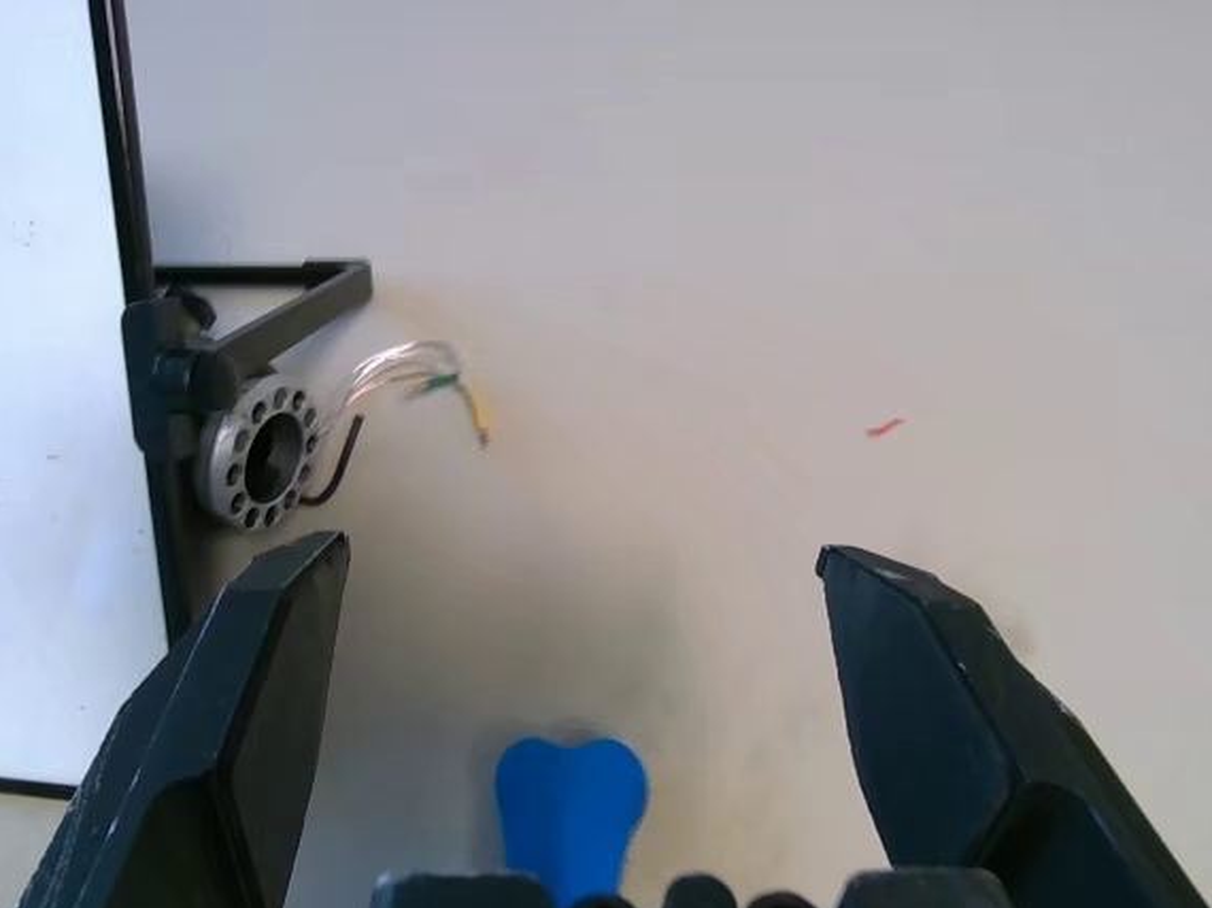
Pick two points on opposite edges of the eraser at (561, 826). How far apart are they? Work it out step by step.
Physical span ≈ 2.8 cm
Edges: (500, 826), (636, 826)
Span in pixels = 636 − 500 = 136 px
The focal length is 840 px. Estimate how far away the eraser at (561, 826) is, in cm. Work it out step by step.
Distance = focal length × physical span ÷ span in pixels = 840 × 2.8 ÷ 136 = 17.3 cm
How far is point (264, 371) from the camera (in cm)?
19.0
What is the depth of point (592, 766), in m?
0.17
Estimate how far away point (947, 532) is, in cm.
18.9
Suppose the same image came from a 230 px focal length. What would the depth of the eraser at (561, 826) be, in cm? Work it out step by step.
Distance = focal length × physical span ÷ span in pixels = 230 × 2.8 ÷ 136 = 4.7 cm
